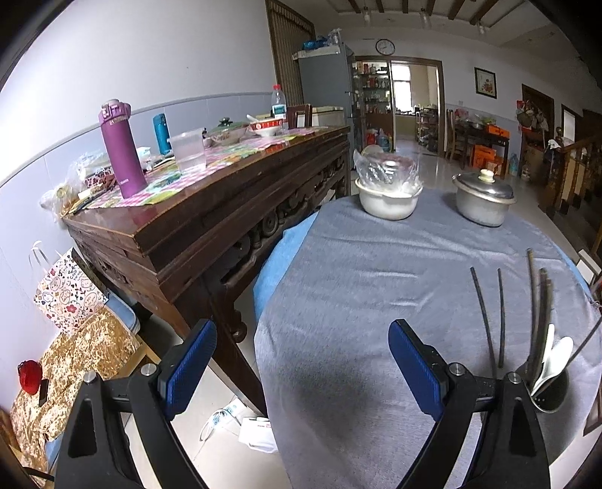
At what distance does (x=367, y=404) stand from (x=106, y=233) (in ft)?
1.43

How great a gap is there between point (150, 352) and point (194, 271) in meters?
0.70

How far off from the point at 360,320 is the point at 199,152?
42.8 cm

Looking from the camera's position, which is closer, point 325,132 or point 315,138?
point 315,138

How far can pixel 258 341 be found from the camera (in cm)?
32.8

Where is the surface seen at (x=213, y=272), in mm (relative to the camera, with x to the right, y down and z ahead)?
(-140, 24, 354)

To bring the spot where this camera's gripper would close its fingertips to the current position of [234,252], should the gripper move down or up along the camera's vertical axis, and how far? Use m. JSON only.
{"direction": "up", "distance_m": 0.045}

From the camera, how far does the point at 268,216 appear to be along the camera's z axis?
491mm

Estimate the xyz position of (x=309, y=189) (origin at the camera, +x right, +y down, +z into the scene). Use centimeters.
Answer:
(2.4, -19.6, 64.2)

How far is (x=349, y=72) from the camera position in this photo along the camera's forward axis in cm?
221.9

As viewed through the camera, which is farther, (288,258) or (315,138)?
(315,138)

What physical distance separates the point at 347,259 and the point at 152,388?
1.383 ft

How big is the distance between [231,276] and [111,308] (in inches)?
28.21

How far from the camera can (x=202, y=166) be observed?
16.25 inches

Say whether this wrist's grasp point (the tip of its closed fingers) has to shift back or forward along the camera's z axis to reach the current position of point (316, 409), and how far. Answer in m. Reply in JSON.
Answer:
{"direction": "forward", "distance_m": 0.103}

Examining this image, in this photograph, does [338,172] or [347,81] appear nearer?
[338,172]

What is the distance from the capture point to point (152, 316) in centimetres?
120.4

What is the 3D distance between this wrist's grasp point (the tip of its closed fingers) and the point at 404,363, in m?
0.06

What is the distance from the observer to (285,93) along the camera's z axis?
221.8 centimetres

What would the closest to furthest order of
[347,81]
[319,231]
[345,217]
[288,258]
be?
[288,258] < [319,231] < [345,217] < [347,81]

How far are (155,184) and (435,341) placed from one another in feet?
1.90

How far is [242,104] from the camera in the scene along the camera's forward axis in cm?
164.1

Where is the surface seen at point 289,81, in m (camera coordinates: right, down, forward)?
(-0.142, -2.172, 2.220)

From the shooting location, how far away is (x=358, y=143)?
299.0cm

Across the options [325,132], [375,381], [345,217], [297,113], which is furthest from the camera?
[297,113]

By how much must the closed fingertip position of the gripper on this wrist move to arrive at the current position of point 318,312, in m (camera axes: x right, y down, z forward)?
(0.029, 0.050, 0.226)

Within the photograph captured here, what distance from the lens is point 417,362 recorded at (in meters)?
0.08
